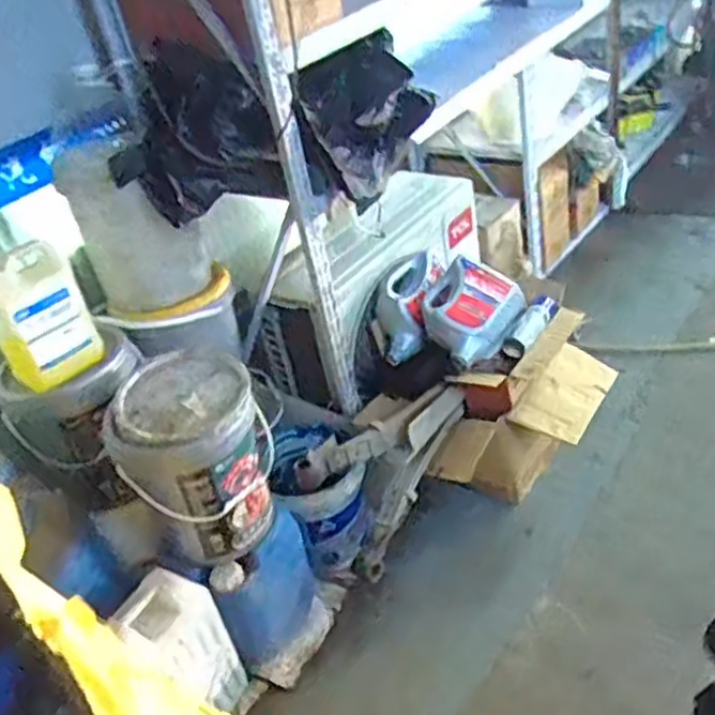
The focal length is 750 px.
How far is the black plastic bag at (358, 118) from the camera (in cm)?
162.1
